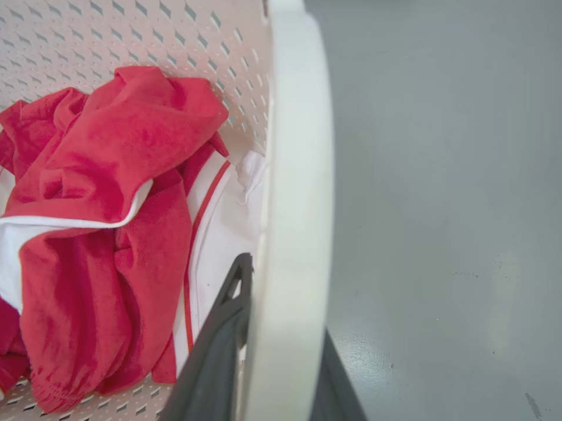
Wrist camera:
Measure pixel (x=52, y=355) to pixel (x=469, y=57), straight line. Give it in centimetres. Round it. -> 33
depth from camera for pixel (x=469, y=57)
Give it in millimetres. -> 229
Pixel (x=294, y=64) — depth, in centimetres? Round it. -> 7
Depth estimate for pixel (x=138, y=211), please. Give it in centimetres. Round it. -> 16
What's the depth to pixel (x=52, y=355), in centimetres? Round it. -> 14
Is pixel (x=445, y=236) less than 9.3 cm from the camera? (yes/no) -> No.
